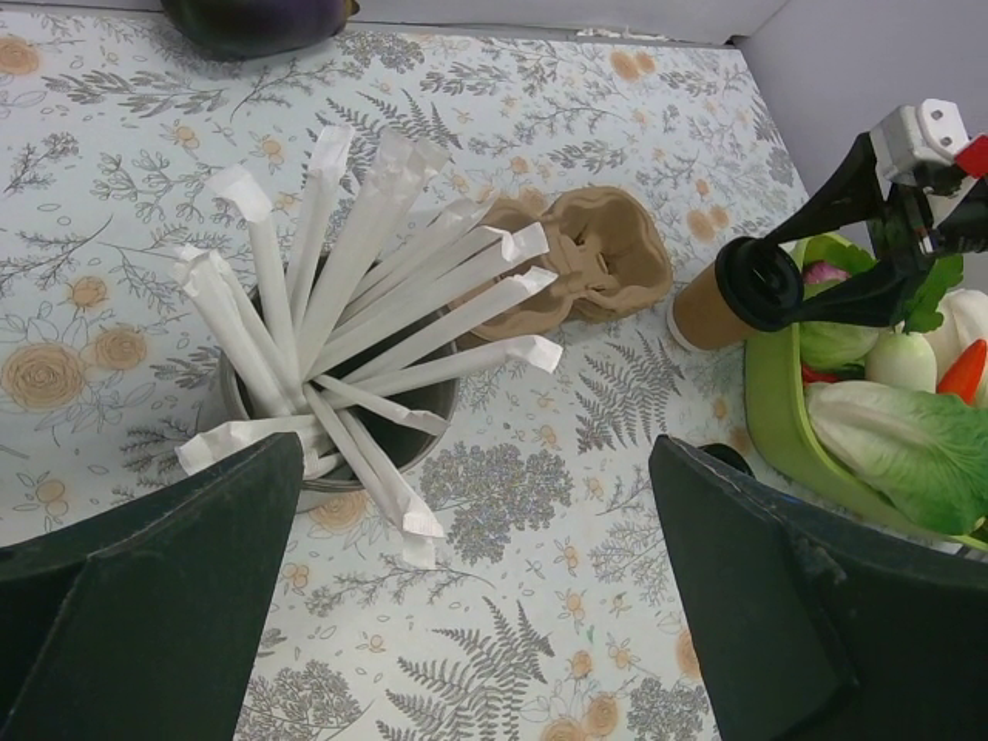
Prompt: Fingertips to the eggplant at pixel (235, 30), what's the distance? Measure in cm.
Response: I estimate 40.0cm.

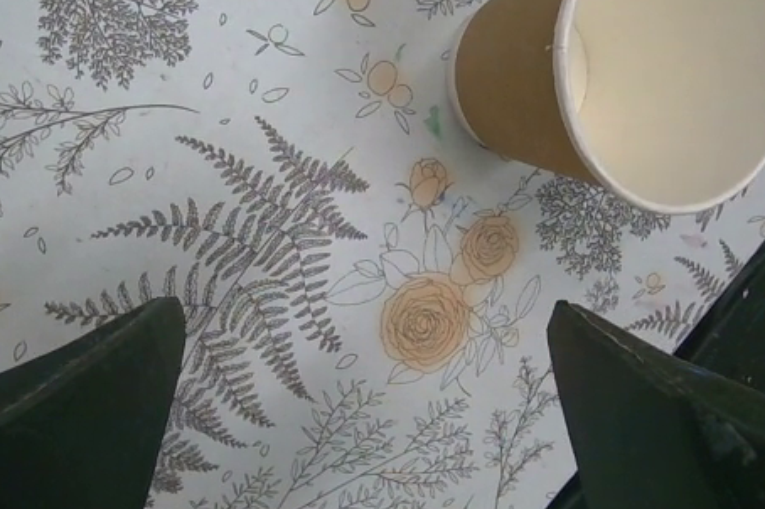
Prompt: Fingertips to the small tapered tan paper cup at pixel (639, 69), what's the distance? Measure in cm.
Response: I estimate 16.6cm.

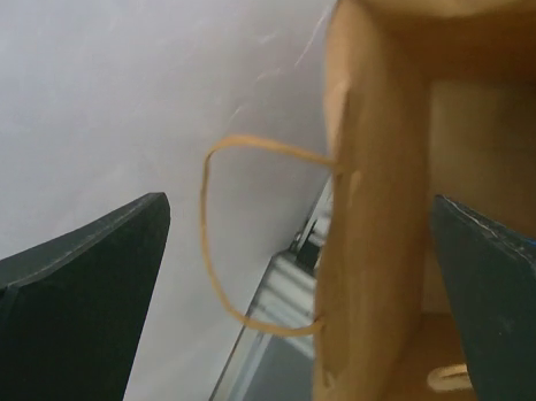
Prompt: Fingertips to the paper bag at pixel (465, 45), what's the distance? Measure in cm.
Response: I estimate 22.0cm.

